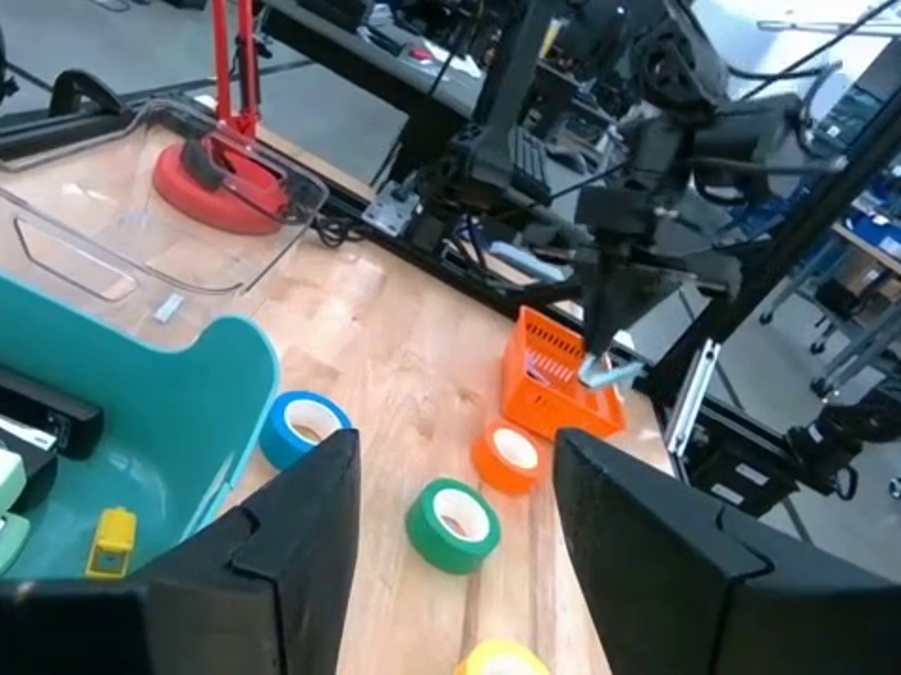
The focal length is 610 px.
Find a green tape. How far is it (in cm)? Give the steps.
Pixel: (454, 527)
Endpoints: (421, 495), (483, 557)
Size in pixels = sqrt((483 - 421)^2 + (557 - 495)^2) = 88 px
True size ≈ 5.7 cm
Distance from the camera = focal length * true size / size in pixels = 610 * 5.7 / 88 = 39.5 cm
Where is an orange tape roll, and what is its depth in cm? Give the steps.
Pixel: (503, 450)
Endpoints: (476, 440), (537, 478)
Size in pixels = sqrt((537 - 476)^2 + (478 - 440)^2) = 72 px
True size ≈ 5.7 cm
Distance from the camera = focal length * true size / size in pixels = 610 * 5.7 / 72 = 48.3 cm
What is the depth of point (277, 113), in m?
3.470
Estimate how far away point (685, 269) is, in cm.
46.7
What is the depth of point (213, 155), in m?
0.624
